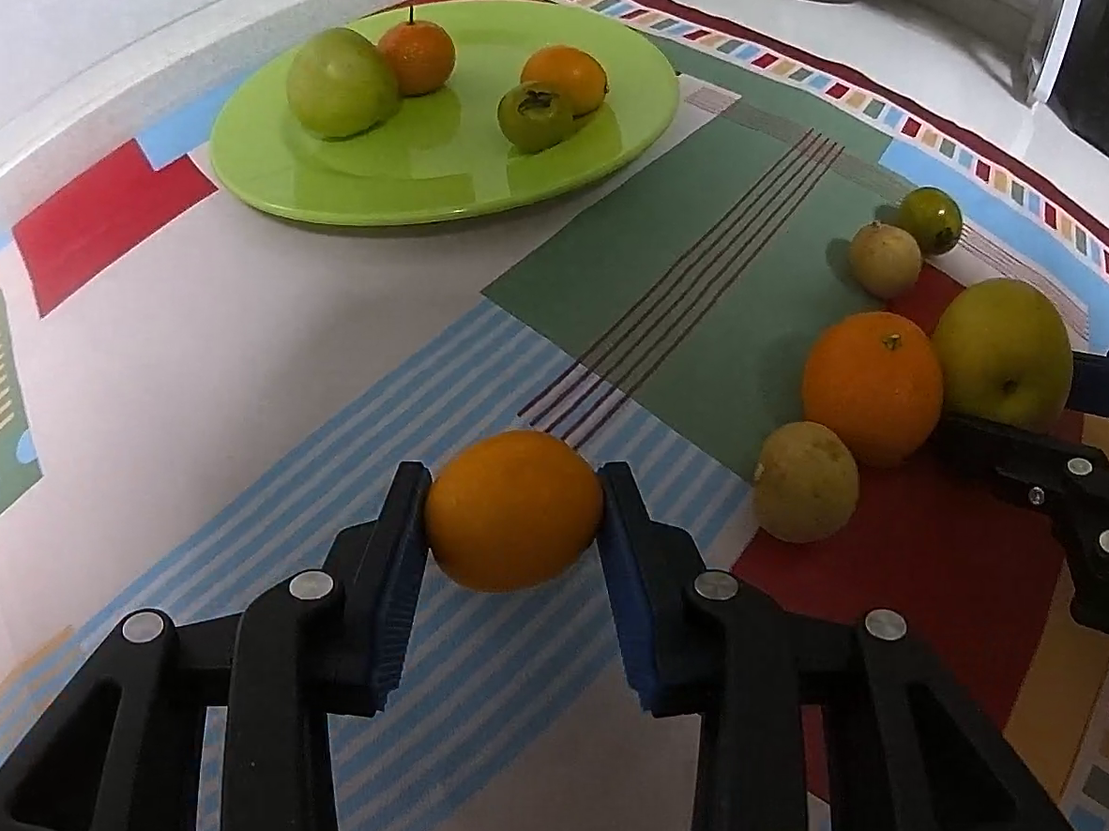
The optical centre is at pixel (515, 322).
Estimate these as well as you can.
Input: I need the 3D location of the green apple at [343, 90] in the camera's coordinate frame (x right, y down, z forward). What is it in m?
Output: (-0.071, -0.102, 0.222)
